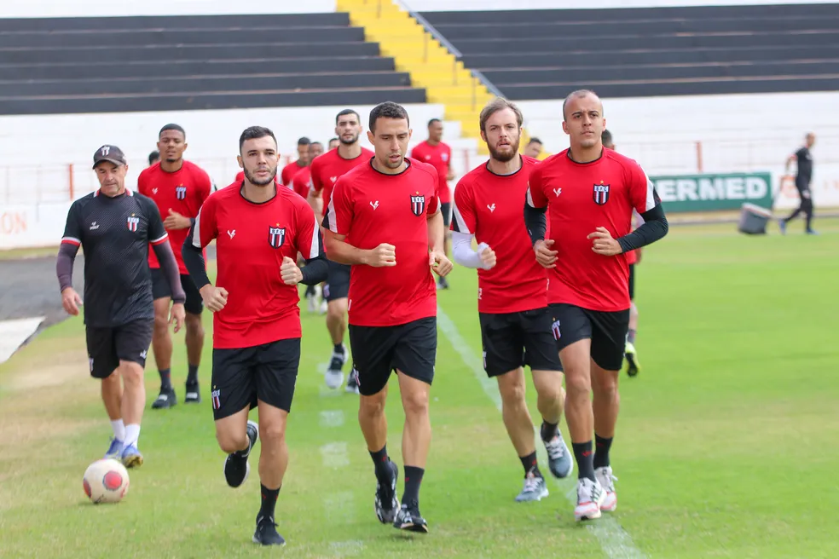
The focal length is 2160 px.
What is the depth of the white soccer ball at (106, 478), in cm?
1253.5
